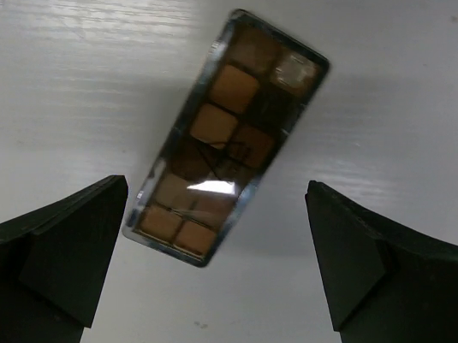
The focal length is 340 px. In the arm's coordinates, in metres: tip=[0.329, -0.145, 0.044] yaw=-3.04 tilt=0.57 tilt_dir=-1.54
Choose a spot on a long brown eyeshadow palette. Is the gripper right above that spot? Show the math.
Long brown eyeshadow palette: pixel (260, 77)
Going straight down, the gripper lands at: (213, 166)
Error right in the picture ~ 0.023 m
Error up in the picture ~ 0.045 m
Picture right, in the arm's axes = (cos(yaw), sin(yaw)) = (cos(-3.04), sin(-3.04)) = (-0.995, -0.101)
Picture up, in the arm's axes = (-sin(yaw), cos(yaw)) = (0.101, -0.995)
Move = error right * picture right + error up * picture up = 0.023 * (-0.995, -0.101) + 0.045 * (0.101, -0.995) = (-0.018, -0.047) m
New position = tip + move = (0.329, -0.145) + (-0.018, -0.047) = (0.311, -0.192) m
Distance to move = sqrt((-0.018)**2 + (-0.047)**2) = 0.050 m
Lined up (within 0.02 m)? 0.050 >= 0.02, so no
